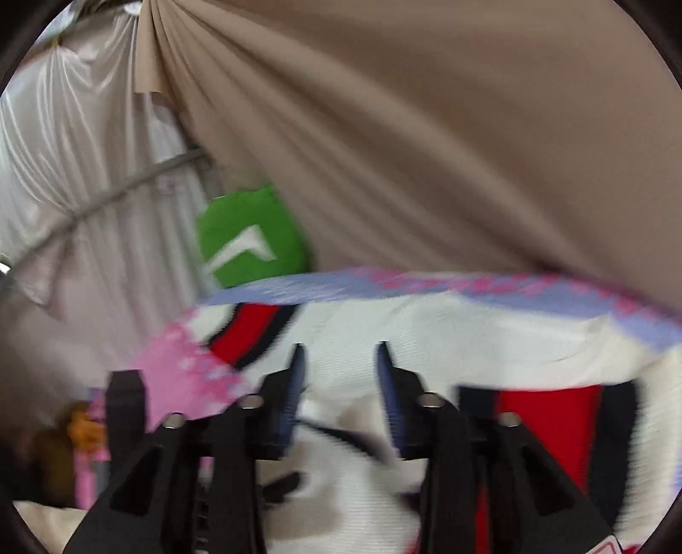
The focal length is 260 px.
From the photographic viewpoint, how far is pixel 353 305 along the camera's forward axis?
36.3 centimetres

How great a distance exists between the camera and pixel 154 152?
55.5 cm

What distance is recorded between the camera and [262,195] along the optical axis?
1.860ft

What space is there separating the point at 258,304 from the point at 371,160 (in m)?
0.344

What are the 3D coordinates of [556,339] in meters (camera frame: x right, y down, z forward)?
(0.208, 0.050, 0.194)

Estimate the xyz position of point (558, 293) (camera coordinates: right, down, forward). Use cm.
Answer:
(25.1, 0.6, 23.6)

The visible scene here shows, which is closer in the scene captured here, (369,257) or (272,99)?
(272,99)

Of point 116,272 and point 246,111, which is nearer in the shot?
point 246,111

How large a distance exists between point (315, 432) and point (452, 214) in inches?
11.55

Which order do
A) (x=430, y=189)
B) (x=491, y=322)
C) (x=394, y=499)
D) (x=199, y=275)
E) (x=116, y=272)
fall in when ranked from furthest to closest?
1. (x=199, y=275)
2. (x=116, y=272)
3. (x=430, y=189)
4. (x=491, y=322)
5. (x=394, y=499)

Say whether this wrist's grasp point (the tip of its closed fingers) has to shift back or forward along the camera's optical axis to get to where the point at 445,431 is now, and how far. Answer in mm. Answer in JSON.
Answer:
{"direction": "back", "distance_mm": 66}

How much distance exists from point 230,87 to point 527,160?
0.455 metres

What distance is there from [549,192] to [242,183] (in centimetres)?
63.7

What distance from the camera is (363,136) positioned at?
0.901 ft

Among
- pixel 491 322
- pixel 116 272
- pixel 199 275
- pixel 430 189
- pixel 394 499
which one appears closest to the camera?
pixel 394 499

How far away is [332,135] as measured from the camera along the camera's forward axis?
0.306m

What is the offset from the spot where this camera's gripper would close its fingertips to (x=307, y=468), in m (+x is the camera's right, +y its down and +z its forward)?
(-0.035, 0.139, 0.086)

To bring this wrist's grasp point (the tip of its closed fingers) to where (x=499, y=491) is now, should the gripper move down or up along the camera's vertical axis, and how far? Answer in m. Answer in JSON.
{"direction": "down", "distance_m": 0.018}

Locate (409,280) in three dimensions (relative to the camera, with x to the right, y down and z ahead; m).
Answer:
(0.111, -0.013, 0.433)

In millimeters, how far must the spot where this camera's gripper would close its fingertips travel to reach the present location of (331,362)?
190

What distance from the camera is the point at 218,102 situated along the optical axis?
1.270ft

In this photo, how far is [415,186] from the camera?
0.983 feet

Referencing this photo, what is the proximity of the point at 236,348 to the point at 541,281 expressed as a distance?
481mm

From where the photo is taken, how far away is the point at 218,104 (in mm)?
393

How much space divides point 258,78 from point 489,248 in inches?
15.98

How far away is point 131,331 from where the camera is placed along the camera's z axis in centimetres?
57.9

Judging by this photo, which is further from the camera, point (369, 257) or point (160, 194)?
point (160, 194)
